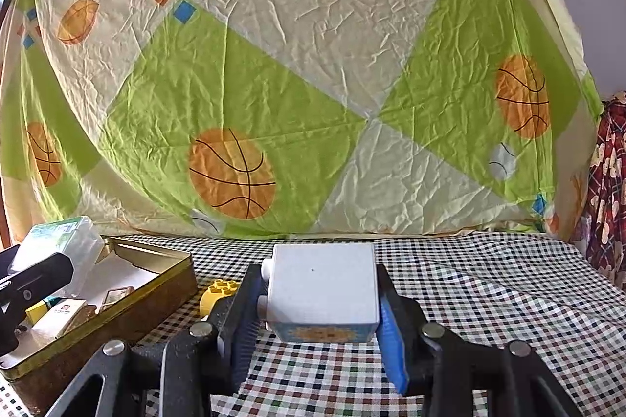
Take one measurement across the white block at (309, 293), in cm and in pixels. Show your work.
Real size: about 3.7 cm
Edges: (268, 294), (378, 292)
Size in the image = sqrt((378 - 268)^2 + (294 - 292)^2) = 110 px
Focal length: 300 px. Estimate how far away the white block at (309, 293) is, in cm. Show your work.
Depth = focal length * real size / size in the image = 300 * 3.7 / 110 = 10.1 cm
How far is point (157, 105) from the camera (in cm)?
47.4
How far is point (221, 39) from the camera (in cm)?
45.2
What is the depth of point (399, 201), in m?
0.49
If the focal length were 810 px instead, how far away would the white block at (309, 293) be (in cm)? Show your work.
Depth = focal length * real size / size in the image = 810 * 3.7 / 110 = 27.2 cm
